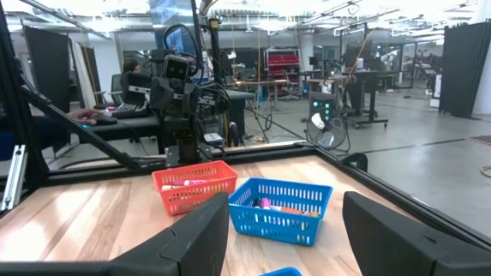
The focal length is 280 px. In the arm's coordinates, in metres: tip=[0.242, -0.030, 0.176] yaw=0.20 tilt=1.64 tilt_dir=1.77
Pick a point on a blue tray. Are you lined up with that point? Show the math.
Blue tray: at (280, 225)
Going straight down, the gripper lands: below the picture
Gap right in the picture ~ 0.023 m
Gap up in the picture ~ 0.256 m
Picture right, in the arm's axes = (cos(yaw), sin(yaw)) = (cos(0.20), sin(0.20)) = (0.980, 0.199)
Picture up, in the arm's axes = (-sin(yaw), cos(yaw)) = (-0.199, 0.980)
Move = gap right * picture right + gap up * picture up = 0.023 * (0.980, 0.199) + 0.256 * (-0.199, 0.980) = (-0.028, 0.255) m
Target = tip + move = (0.242, -0.030) + (-0.028, 0.255) = (0.214, 0.225) m
Distance to move = sqrt((-0.028)**2 + 0.255**2) = 0.257 m
Lined up (within 0.02 m)? 0.257 >= 0.02, so no
